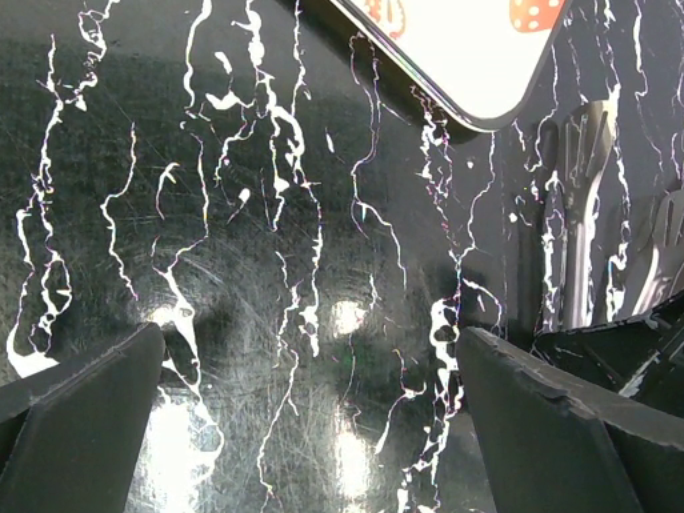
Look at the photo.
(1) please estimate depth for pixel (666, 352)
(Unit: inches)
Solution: 10.3 inches.
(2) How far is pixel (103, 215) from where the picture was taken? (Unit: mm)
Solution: 228 millimeters.
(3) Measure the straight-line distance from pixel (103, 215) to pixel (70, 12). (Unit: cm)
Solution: 9.1 centimeters.
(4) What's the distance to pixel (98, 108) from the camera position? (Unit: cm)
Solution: 23.1 centimeters.
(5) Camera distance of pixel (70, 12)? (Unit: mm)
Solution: 228 millimeters.
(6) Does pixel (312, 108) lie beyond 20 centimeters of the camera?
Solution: Yes.
